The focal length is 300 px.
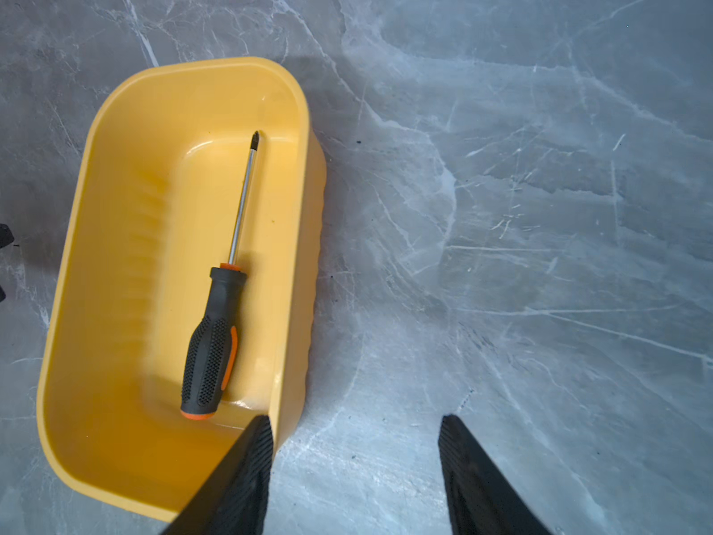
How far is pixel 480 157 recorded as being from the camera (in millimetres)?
204

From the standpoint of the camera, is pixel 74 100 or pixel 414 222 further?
pixel 74 100

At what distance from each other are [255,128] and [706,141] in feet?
0.979

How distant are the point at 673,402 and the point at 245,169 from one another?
0.306 m

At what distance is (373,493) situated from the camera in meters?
0.198

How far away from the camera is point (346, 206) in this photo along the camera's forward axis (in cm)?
22.5

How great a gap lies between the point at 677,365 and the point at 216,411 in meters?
0.294

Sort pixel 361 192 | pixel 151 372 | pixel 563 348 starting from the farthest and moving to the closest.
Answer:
pixel 151 372 > pixel 361 192 > pixel 563 348

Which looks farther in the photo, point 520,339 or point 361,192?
point 361,192

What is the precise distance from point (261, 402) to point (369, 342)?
9.1 cm

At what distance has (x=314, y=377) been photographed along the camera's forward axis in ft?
0.708

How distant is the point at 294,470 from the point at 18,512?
0.263 meters

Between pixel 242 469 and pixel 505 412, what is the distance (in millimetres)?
166

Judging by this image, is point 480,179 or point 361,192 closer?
point 480,179

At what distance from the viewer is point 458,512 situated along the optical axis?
8.1cm

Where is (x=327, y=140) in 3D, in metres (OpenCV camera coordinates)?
(-0.023, -0.094, 0.235)

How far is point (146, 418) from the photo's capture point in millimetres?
231

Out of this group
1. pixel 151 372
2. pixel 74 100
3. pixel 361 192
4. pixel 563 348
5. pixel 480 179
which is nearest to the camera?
pixel 563 348

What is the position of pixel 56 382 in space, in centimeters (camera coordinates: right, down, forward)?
(-18.9, 6.8, 19.5)

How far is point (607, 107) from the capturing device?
18.8 centimetres

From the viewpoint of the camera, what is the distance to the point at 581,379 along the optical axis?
17.5 centimetres

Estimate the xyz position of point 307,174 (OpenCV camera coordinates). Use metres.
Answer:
(-0.028, -0.049, 0.168)

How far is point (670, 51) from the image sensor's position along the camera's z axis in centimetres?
18.2
